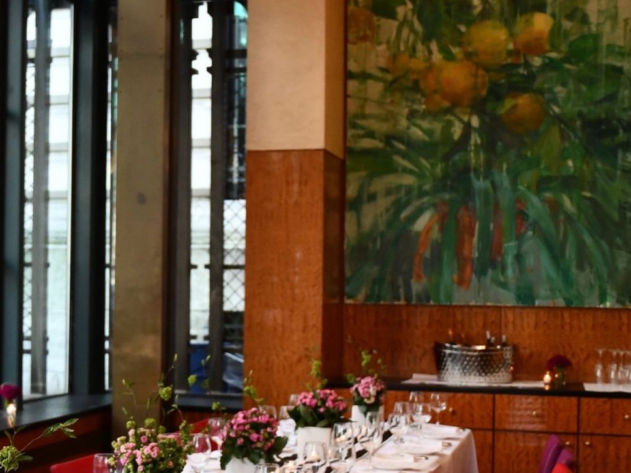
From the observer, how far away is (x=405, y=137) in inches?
357

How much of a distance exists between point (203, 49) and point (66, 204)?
4.94ft

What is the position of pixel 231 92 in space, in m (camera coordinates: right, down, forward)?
(-0.61, -1.02, 8.93)

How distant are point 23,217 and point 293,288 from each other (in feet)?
6.19

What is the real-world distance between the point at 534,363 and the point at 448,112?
6.12 feet

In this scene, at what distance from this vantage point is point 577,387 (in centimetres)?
842

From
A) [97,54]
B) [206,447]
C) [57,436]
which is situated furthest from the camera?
[97,54]

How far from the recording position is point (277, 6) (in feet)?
28.0

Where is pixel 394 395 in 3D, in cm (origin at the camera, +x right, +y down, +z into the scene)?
(52, 107, 843)

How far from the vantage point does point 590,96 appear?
350 inches

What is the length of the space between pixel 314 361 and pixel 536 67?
2.79 metres

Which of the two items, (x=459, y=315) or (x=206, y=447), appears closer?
(x=206, y=447)

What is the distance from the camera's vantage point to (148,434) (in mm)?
3590

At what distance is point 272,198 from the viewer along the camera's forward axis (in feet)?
27.8

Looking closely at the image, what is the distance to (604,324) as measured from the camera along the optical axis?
8.90 m

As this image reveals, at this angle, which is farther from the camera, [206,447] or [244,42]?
[244,42]

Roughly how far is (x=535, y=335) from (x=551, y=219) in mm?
817

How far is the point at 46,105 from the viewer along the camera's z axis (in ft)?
27.0

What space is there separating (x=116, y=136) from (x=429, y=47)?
2.36 metres

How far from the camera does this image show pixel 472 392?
328 inches

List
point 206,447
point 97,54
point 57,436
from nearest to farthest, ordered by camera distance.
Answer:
point 206,447
point 57,436
point 97,54

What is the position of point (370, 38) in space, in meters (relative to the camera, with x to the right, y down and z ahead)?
(0.38, -1.41, 9.13)

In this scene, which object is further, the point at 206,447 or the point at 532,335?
the point at 532,335
